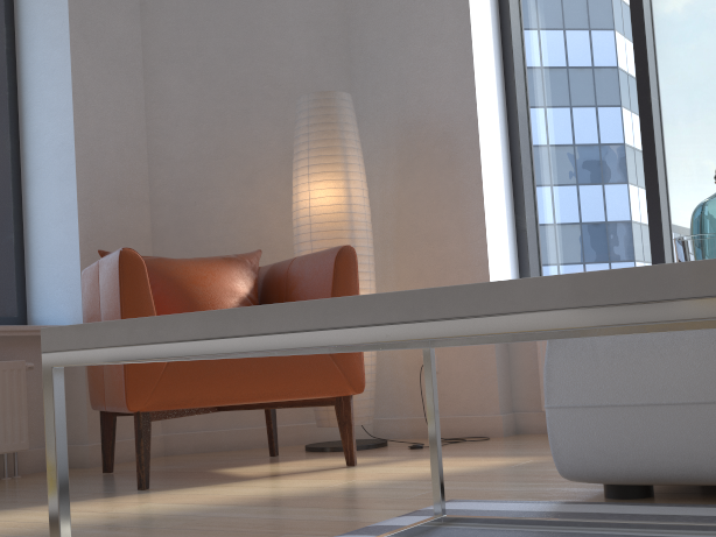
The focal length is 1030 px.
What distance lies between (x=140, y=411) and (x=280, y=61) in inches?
87.0

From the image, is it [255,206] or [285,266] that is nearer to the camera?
[285,266]

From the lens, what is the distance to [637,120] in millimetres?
4771

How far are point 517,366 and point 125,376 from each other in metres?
2.01

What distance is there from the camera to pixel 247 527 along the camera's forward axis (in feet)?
7.95

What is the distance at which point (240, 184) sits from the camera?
15.9 feet

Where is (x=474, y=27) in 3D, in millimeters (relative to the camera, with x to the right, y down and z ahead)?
(526, -1095, 4738)

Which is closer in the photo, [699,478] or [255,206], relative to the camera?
[699,478]

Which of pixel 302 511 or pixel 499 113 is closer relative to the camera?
pixel 302 511

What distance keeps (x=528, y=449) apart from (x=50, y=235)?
2199mm

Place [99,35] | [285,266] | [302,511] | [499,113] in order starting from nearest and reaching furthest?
[302,511], [285,266], [99,35], [499,113]

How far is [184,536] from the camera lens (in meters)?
2.34

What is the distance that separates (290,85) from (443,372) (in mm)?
1545

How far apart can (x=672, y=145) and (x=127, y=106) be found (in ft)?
8.07

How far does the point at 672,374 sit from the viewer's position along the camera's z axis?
236cm

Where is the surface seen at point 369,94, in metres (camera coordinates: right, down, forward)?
(0.05, -0.83, 4.97)

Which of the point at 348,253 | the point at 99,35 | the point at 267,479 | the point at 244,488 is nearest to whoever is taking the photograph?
the point at 244,488

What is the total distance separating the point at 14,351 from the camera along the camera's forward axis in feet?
13.7

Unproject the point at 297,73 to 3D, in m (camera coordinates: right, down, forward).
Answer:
(-0.29, -0.93, 4.97)

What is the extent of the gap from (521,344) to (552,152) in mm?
966

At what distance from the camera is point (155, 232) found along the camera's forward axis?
15.5 feet

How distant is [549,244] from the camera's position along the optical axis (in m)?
4.96

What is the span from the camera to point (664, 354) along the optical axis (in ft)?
7.80
